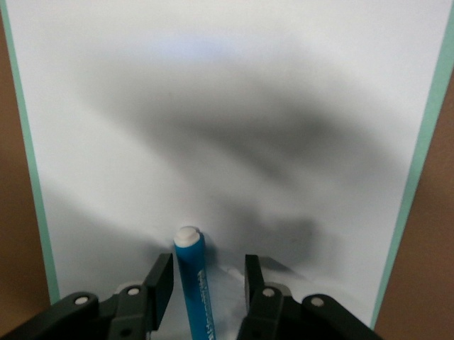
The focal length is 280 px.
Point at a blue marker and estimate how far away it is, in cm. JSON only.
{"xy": [193, 284], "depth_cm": 16.3}
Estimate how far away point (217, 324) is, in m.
0.185
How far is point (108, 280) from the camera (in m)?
0.188
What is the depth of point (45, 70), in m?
0.150
